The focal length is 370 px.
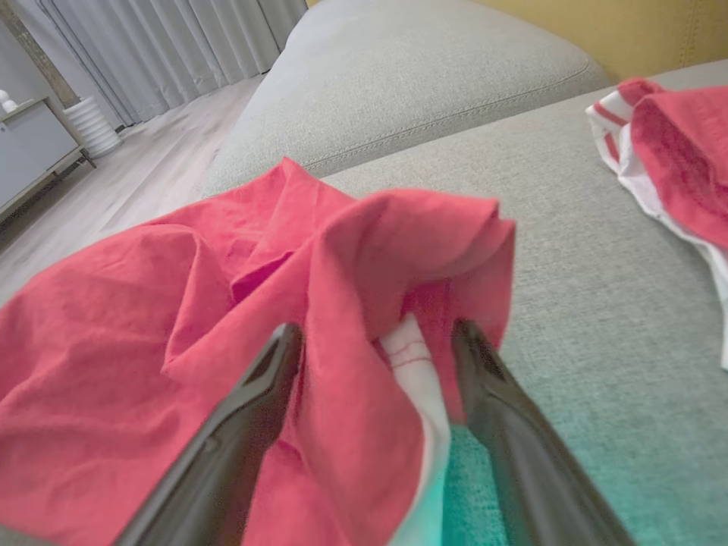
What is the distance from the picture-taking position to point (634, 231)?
153 mm

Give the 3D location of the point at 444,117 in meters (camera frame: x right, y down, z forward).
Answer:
(0.092, -0.176, 0.437)

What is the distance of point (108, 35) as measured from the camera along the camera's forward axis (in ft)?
9.881

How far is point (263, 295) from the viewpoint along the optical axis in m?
0.111

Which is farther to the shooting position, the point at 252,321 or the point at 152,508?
the point at 252,321

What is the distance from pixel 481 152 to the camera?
0.254 m

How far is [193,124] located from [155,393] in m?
2.832

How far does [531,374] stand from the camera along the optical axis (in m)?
0.120

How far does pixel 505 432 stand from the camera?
0.231 ft

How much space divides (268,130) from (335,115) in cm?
10.2

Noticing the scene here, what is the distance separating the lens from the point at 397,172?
0.271m

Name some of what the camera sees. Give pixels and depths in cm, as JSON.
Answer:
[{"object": "garment", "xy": [150, 334], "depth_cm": 13.2}]

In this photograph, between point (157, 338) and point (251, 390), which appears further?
point (157, 338)

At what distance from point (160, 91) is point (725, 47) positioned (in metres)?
3.823

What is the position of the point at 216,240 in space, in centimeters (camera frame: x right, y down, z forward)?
(-7.3, -1.6, 18.8)

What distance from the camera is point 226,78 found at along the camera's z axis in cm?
324.1

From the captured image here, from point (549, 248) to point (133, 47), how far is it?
392.5 cm

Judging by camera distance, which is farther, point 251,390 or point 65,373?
point 65,373
